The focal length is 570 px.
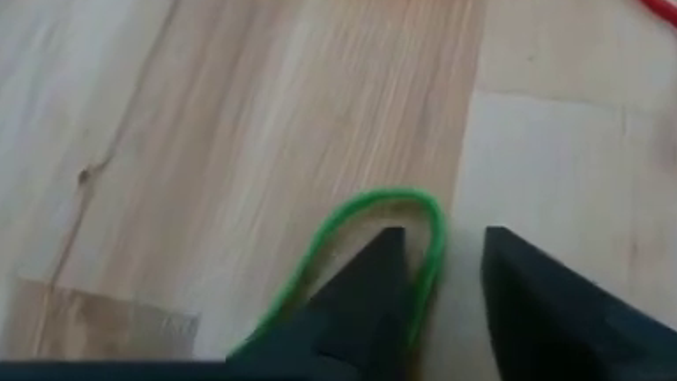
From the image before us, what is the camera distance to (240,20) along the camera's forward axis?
0.131 metres

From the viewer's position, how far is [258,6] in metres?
0.132

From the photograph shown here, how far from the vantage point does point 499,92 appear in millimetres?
113

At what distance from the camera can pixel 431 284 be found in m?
0.104

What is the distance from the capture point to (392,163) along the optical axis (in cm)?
11.4

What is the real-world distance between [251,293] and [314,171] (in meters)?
0.026

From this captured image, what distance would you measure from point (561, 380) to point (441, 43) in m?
0.076

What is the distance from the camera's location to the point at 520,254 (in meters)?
0.090

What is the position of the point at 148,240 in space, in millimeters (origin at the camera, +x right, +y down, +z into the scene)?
(-37, 10, 117)

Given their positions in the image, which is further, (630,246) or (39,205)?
(39,205)

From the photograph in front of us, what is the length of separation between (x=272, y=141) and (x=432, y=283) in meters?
0.043

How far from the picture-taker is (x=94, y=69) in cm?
13.3

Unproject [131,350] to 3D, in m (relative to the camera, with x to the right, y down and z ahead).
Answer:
(-0.037, 0.029, 0.111)

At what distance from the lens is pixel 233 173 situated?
119 mm

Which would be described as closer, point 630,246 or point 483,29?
point 630,246

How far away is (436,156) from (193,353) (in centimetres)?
5.8

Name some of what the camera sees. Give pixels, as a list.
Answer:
- green rubber band [358,207]
